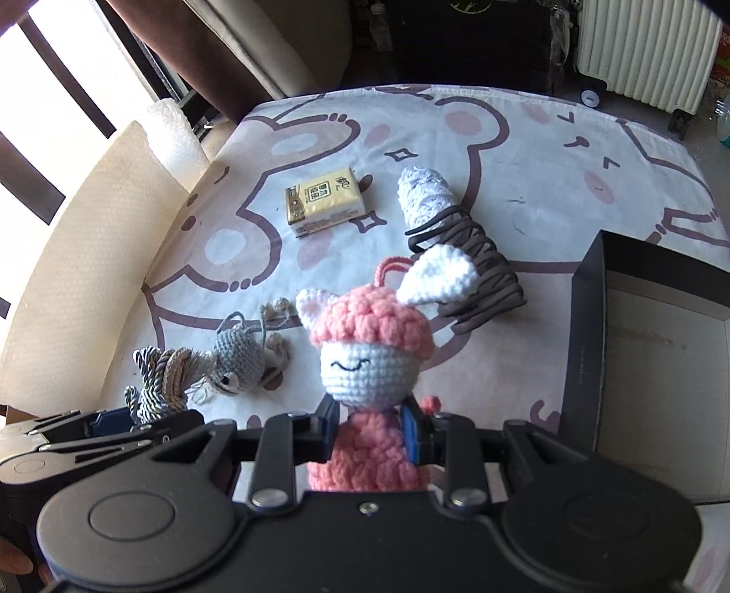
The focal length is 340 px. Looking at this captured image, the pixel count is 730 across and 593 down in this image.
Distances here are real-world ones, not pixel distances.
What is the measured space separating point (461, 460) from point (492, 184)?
305 millimetres

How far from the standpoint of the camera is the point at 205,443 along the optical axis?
0.078m

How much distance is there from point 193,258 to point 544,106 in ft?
1.564

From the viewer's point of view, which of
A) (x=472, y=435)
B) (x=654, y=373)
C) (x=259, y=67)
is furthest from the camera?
(x=259, y=67)

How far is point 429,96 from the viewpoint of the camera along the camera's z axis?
14.83 inches

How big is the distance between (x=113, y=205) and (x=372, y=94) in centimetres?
37.4

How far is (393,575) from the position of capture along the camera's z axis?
0.128 ft

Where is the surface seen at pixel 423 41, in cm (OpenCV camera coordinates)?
(10.8, -57.7, 53.4)

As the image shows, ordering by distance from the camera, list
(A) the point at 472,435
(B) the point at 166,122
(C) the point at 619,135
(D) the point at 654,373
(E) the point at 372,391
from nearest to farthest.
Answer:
(A) the point at 472,435 → (E) the point at 372,391 → (D) the point at 654,373 → (C) the point at 619,135 → (B) the point at 166,122

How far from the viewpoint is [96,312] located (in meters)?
0.318

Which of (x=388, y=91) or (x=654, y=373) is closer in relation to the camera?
(x=654, y=373)

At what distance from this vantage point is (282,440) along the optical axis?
78 millimetres

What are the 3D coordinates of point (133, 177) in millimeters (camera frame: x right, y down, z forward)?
(-300, -176, 324)

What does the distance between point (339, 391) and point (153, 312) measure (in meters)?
0.338

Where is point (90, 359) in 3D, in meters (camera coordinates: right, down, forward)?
(-0.352, 0.053, 0.316)

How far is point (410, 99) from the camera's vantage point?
382 mm

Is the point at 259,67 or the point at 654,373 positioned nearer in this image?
the point at 654,373

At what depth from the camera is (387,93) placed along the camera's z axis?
0.397m

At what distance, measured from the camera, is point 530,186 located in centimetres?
29.7

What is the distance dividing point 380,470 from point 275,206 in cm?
31.9

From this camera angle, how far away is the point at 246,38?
0.324 m

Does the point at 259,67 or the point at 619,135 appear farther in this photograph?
the point at 259,67

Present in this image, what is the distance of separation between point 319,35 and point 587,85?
61.1 centimetres
